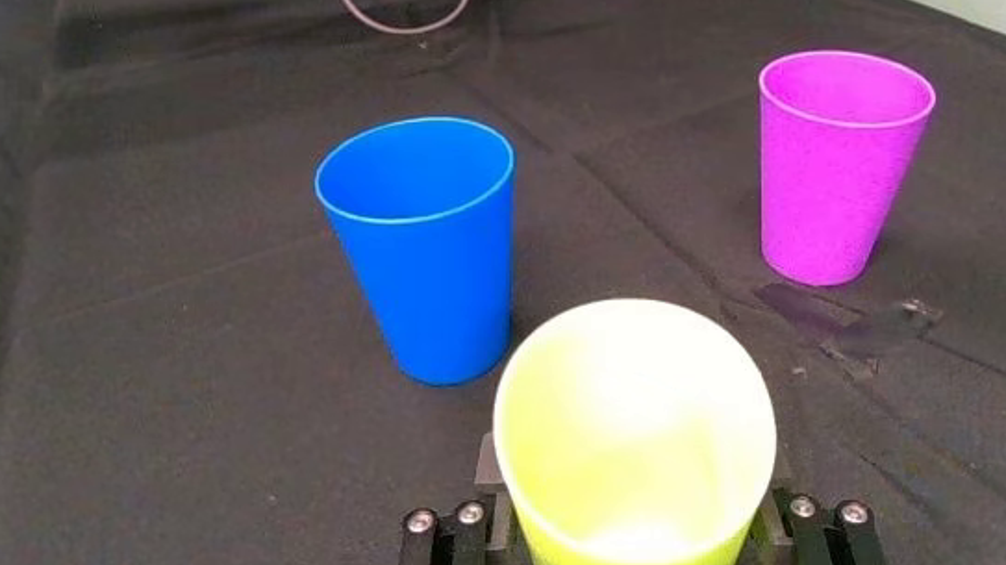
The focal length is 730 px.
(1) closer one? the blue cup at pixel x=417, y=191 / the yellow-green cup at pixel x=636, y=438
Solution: yellow-green cup
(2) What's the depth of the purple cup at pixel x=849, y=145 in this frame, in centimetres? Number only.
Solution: 25.4
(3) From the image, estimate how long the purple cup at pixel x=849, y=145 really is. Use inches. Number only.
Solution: 3.7
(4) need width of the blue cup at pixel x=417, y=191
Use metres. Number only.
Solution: 0.052
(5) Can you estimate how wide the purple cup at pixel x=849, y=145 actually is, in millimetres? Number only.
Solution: 52
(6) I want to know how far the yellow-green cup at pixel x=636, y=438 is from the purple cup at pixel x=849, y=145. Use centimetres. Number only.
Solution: 13.6
